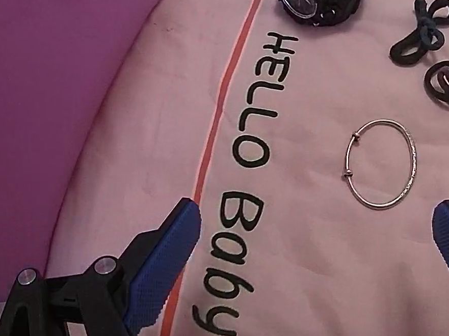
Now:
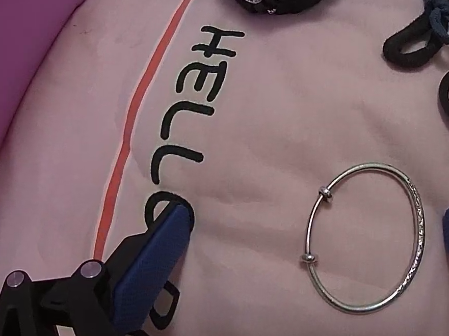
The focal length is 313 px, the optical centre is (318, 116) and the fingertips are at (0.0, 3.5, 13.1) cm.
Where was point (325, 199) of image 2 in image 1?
[356, 139]
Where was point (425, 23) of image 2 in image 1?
[417, 36]
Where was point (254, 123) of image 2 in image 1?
[310, 95]
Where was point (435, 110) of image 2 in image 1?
[422, 89]
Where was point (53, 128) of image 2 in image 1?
[151, 100]
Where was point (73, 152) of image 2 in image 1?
[173, 116]
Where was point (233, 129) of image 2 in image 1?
[297, 98]
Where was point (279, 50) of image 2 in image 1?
[323, 50]
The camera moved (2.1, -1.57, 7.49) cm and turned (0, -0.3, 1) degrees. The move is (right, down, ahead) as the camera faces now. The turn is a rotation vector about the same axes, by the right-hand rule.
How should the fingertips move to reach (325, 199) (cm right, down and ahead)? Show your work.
Same point in image 1: (356, 139)
Lens distortion: small
With the camera's turn undone = (356, 139) rotated by (0, 0.3, -1) degrees = (358, 138)
Parallax in y = 138 − 199 = -61 px
Pixels from centre = 138 − 116 = 22 px
Depth = (focal length × move down − pixels from centre × move ahead) / parallax = (313 × (-1.57) − 22 × 7.49) / (-61) = (-491.41 − 164.78) / (-61) = -656.19 / (-61) = 10.8 cm
Right of the camera = (x − centre x) × depth / focal length = (325 − 318) × 10.8 / 313 = 0.2 cm
Down from the camera = (y − centre y) × depth / focal length = (199 − 116) × 10.8 / 313 = 2.9 cm
From the fingertips = (right, down, depth) − fingertips = (0.2, 2.9, 10.8) − (0.0, 3.5, 13.1) = (0.2, -0.6, -2.3) cm
Is that point where the fingertips would close? maybe
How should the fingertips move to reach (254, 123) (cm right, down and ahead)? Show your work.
Same point in image 1: (310, 95)
Lens distortion: small
With the camera's turn undone = (310, 95) rotated by (0, 0.3, -1) degrees = (311, 95)
Parallax in x = 311 − 254 = 57 px
Pixels from centre = 311 − 318 = -7 px
Depth = (focal length × move right − pixels from centre × move ahead) / parallax = (313 × 2.1 − (-7) × 7.49) / 57 = (657.3 − (-52.43)) / 57 = 709.73 / 57 = 12.5 cm
Right of the camera = (x − centre x) × depth / focal length = (254 − 318) × 12.5 / 313 = -2.6 cm
Down from the camera = (y − centre y) × depth / focal length = (123 − 116) × 12.5 / 313 = 0.3 cm
From the fingertips = (right, down, depth) − fingertips = (-2.6, 0.3, 12.5) − (0.0, 3.5, 13.1) = (-2.6, -3.2, -0.6) cm
Is that point where the fingertips would close? no
